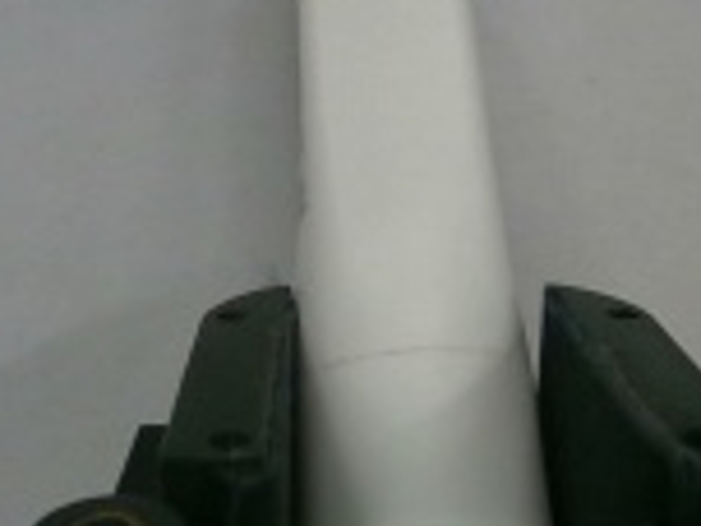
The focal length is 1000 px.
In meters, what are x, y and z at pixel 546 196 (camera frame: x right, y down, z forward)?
(0.026, -0.009, 0.133)

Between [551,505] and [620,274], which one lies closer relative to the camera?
[551,505]

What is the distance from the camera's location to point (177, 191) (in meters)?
0.13

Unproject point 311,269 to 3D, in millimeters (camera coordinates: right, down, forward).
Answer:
(-3, 1, 87)

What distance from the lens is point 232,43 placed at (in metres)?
0.14

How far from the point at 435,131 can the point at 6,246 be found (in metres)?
0.06

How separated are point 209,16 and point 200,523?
88 millimetres

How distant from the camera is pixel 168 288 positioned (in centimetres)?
12.2

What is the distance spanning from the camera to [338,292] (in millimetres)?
84

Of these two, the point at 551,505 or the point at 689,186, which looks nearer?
the point at 551,505

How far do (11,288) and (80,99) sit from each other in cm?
2.7

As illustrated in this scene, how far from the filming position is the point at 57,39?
13.2 centimetres

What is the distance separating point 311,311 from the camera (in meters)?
0.09

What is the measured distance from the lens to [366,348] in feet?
0.27

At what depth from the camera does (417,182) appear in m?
0.09

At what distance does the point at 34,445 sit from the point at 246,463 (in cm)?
5.7

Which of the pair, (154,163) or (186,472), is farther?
(154,163)
